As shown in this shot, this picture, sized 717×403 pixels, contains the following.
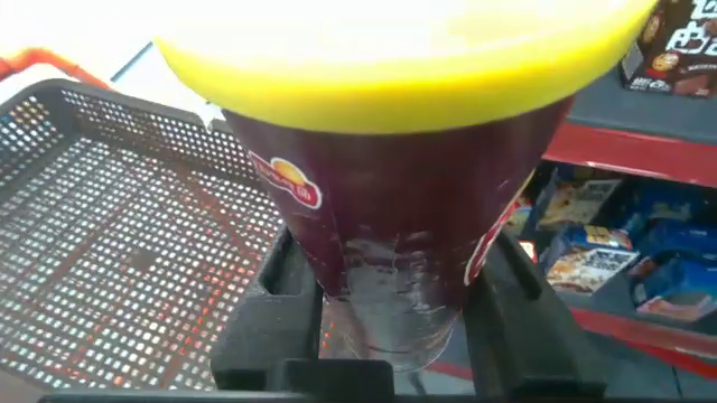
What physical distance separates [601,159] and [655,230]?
19.9 centimetres

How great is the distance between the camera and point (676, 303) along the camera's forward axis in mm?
439

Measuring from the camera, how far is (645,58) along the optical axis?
1.027ft

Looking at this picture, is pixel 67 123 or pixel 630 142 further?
pixel 67 123

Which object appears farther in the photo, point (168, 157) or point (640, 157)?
point (168, 157)

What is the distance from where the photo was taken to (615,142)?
0.318 metres

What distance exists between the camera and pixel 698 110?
33.0 cm

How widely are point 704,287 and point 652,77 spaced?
0.262 m

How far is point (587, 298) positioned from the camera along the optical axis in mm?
501

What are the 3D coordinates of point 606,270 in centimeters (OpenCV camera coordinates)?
(32.2, 8.4, 46.2)

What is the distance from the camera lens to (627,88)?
33.7 cm

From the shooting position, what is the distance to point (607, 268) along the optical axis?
1.503 ft

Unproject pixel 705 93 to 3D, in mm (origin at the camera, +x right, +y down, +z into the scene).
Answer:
(325, -105, 334)

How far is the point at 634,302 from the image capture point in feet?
1.588

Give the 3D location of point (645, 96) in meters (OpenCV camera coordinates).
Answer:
(0.273, -0.103, 0.338)

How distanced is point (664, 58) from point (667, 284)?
0.274 metres

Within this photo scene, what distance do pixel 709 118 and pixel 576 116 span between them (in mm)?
126

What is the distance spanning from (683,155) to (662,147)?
0.068 ft

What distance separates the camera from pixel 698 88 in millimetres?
331

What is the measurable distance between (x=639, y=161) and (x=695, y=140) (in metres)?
0.043
